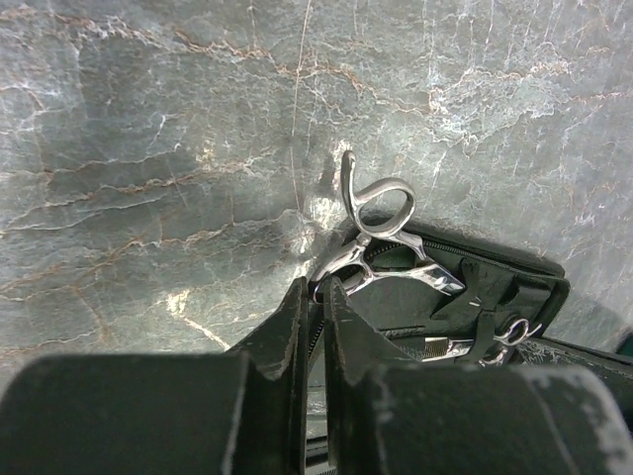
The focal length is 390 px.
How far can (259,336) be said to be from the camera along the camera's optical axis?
90 mm

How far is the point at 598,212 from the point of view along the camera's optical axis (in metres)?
0.296

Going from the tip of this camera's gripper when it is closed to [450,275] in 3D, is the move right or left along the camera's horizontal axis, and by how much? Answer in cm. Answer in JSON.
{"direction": "right", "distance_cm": 6.8}

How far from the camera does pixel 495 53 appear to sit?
170 mm

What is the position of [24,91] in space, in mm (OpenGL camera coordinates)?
(-72, 36, -93)

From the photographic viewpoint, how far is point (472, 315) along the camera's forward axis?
0.235 m

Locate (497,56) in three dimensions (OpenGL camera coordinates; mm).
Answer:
(78, 81, -171)

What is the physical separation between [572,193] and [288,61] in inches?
8.99

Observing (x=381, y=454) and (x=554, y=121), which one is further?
(x=554, y=121)

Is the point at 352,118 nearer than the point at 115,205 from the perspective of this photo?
No

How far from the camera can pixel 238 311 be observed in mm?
154

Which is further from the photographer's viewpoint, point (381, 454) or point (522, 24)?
point (522, 24)

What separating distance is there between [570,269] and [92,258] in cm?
33.5

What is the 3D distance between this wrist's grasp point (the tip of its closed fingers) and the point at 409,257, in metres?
0.056

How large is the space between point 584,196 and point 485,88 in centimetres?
15.2

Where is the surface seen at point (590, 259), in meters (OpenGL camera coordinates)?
(0.229, -0.018, -0.328)

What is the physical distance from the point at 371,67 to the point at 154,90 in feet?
0.248

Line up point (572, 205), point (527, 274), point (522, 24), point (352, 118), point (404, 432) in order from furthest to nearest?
1. point (572, 205)
2. point (527, 274)
3. point (522, 24)
4. point (352, 118)
5. point (404, 432)

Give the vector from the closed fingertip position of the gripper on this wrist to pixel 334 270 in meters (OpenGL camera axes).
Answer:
(0.007, 0.006, -0.010)

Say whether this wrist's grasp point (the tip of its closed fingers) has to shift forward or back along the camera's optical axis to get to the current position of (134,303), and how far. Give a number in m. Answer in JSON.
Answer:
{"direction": "back", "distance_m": 0.019}

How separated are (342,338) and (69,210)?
0.085 m

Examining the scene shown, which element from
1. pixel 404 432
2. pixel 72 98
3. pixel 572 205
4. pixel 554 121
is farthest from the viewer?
pixel 572 205

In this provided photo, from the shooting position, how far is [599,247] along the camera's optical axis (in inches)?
12.86

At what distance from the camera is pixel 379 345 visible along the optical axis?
8.3 centimetres

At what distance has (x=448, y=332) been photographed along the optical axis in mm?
232

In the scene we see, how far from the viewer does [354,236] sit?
16.9 cm
